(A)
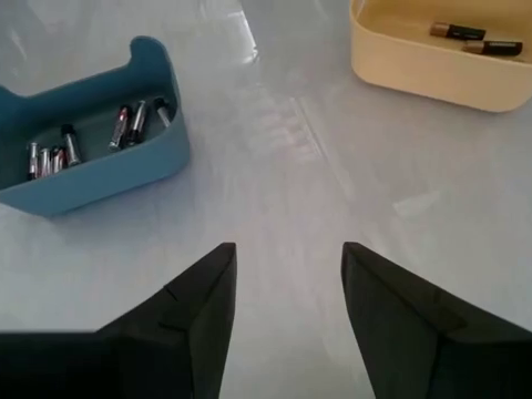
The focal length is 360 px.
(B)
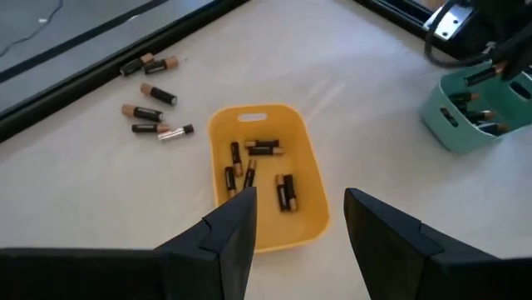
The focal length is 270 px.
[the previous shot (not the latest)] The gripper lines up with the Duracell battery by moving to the right.
